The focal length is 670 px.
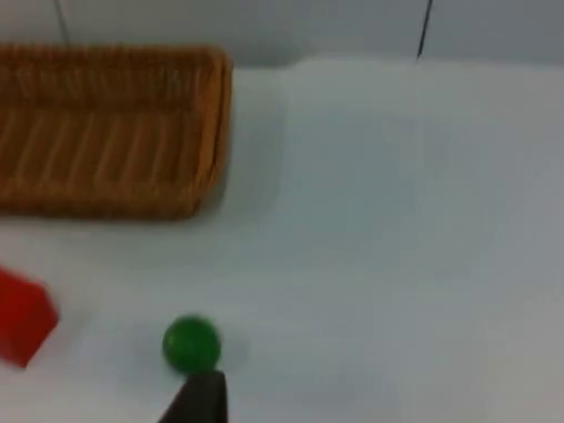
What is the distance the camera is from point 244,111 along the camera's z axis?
69.5 centimetres

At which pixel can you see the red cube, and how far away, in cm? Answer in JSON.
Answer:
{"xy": [6, 313], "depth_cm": 47.9}

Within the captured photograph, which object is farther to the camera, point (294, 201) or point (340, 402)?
point (294, 201)

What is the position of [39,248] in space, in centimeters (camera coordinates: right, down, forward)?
(-21.0, 3.2, 58.0)

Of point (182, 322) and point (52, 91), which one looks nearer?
point (182, 322)

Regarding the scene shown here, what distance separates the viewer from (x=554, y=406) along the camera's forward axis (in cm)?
48.9

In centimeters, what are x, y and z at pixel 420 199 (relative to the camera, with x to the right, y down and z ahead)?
(12.4, -1.1, 61.7)

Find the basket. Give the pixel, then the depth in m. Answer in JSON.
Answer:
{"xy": [69, 198], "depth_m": 0.540}

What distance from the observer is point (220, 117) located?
1.969 ft

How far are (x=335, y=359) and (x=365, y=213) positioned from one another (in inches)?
5.82

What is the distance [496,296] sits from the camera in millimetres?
549

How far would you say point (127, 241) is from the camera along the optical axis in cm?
58.5

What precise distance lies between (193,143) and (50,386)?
0.264 metres

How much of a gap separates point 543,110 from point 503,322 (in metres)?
0.260

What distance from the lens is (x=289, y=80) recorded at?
72.6cm

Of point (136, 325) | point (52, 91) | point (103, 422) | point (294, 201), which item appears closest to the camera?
point (103, 422)

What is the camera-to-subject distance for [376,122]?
2.240 ft

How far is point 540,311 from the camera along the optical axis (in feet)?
1.773

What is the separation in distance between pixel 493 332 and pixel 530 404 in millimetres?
60

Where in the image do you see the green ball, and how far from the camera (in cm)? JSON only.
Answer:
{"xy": [192, 343], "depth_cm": 48.1}
